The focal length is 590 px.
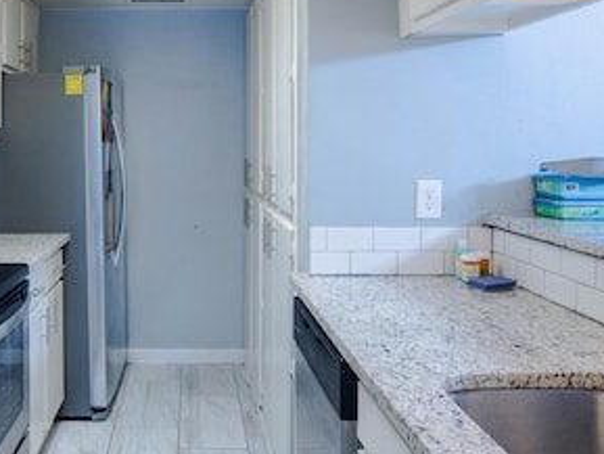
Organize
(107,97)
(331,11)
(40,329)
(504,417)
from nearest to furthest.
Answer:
1. (504,417)
2. (331,11)
3. (40,329)
4. (107,97)

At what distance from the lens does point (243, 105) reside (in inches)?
143

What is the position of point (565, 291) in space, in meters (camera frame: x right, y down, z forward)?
(0.68, 0.16, 1.81)

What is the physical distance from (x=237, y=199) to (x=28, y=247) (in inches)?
61.9

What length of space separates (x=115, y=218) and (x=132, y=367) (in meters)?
1.10

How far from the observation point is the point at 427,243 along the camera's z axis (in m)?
2.09

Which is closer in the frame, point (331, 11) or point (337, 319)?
point (337, 319)

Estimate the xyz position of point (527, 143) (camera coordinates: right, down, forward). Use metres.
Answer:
(0.71, -0.29, 2.10)

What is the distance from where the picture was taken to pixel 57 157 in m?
2.64

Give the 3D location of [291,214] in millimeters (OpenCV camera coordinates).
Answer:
(-51, -51, 2204)

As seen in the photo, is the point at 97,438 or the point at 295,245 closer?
the point at 295,245

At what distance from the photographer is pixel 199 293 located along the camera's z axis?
374 centimetres

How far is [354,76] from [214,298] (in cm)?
214

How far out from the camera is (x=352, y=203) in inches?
79.6

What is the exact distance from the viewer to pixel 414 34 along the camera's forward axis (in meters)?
1.94

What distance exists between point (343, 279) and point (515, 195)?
0.63 metres

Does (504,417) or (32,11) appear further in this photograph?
(32,11)

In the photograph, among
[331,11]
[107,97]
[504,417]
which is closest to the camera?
[504,417]

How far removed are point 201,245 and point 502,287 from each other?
214cm

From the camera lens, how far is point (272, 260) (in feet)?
8.48

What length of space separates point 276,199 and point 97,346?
1194 mm

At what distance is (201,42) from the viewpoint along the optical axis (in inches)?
139

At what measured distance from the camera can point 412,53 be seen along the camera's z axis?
200 centimetres
